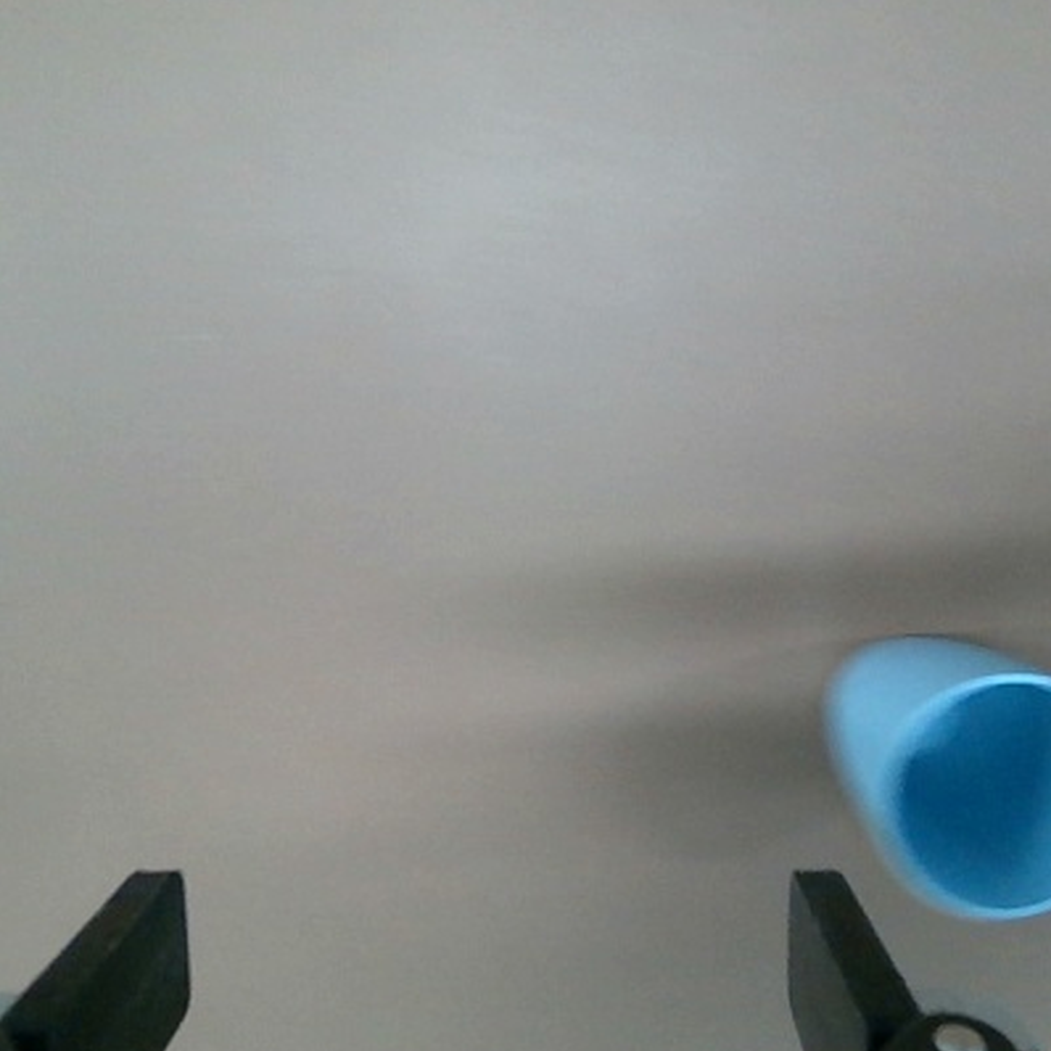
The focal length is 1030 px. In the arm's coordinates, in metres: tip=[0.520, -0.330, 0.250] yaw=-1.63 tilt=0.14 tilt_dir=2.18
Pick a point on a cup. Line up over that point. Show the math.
Cup: pixel (1017, 796)
Where the gripper would land: (596, 550)
Error right in the picture ≈ 0.152 m
Error up in the picture ≈ -0.078 m
Picture right, in the arm's axes = (cos(yaw), sin(yaw)) = (cos(-1.63), sin(-1.63)) = (-0.059, -0.998)
Picture up, in the arm's axes = (-sin(yaw), cos(yaw)) = (0.998, -0.059)
Move = error right × picture right + error up × picture up = 0.152 × (-0.059, -0.998) + (-0.078) × (0.998, -0.059) = (-0.087, -0.147) m
Goal = tip + move = (0.520, -0.330) + (-0.087, -0.147) = (0.433, -0.477) m
Length of the move = √((-0.087)² + (-0.147)²) = 0.171 m
Lined up before moving (within 0.02 m)? 0.171 ≥ 0.02, so no
